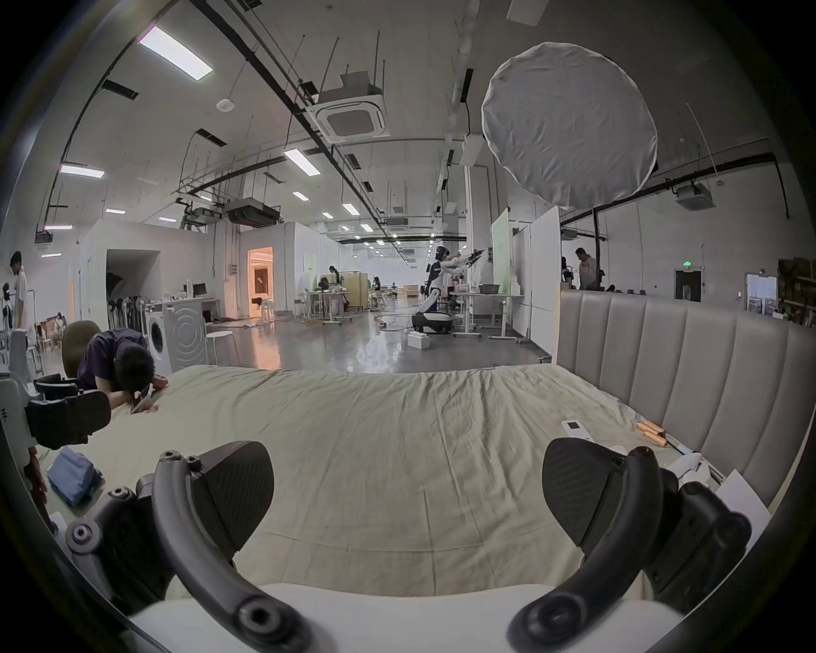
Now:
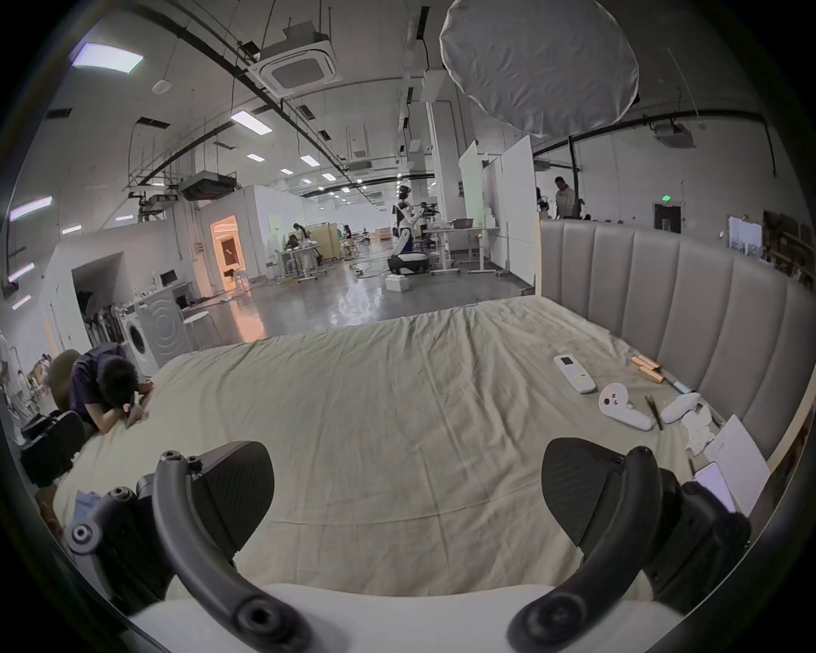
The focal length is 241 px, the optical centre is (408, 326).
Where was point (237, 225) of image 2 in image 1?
[273, 256]
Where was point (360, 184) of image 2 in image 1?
[394, 239]
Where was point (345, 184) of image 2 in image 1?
[381, 237]
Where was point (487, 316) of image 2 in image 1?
[502, 380]
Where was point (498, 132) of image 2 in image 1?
[530, 200]
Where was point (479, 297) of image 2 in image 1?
[497, 362]
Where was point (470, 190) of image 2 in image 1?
[499, 256]
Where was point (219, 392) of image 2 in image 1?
[235, 407]
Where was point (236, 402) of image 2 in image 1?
[250, 421]
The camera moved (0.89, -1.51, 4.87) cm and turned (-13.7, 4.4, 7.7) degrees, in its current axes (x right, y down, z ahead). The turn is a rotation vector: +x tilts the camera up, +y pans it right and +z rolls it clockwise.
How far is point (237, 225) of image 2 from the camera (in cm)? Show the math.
In image 1: (273, 256)
Lens distortion: too large to triangulate
Estimated depth ≈ 547.9 cm
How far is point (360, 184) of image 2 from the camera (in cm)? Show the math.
In image 1: (394, 239)
Lens distortion: too large to triangulate
Estimated depth ≈ 612.2 cm
